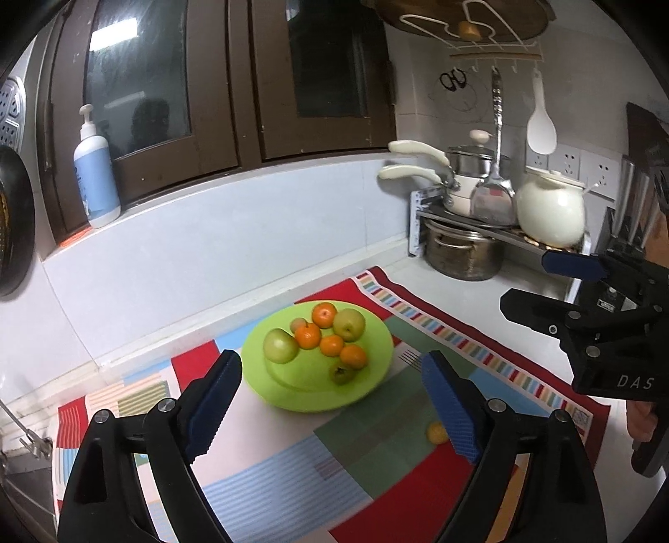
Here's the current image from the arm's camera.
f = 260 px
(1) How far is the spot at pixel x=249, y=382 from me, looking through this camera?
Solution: Somewhere near 30.9cm.
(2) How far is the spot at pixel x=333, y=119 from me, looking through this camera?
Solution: Somewhere near 45.6cm.
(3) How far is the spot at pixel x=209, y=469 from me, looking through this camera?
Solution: Somewhere near 21.3cm.
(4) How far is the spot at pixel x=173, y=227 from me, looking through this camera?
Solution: Somewhere near 31.3cm.
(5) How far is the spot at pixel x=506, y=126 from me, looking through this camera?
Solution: Somewhere near 42.1cm.
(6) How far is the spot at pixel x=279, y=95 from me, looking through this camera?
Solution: Somewhere near 37.3cm.
